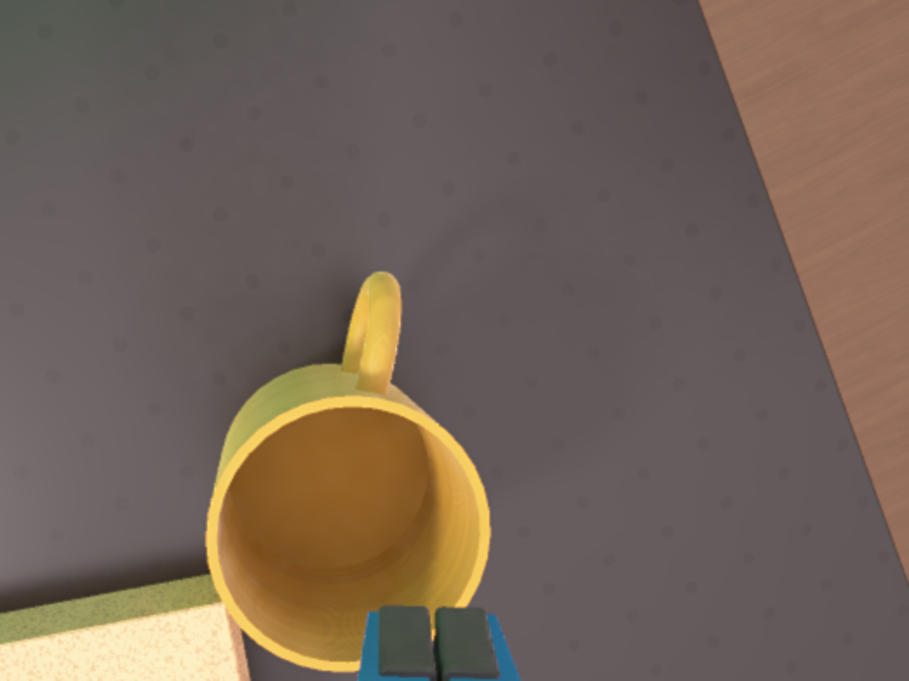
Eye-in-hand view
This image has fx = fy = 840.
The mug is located 7.3 inches from the end effector's fingertips.
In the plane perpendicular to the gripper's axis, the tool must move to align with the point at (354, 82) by 0.7 inches to the left and 4.1 inches up.
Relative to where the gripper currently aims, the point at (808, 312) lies 6.5 inches to the right and 0.7 inches up.
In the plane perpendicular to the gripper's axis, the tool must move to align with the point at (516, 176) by 1.7 inches to the right and 2.8 inches up.
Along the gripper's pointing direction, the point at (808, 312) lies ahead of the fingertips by 8.5 inches.
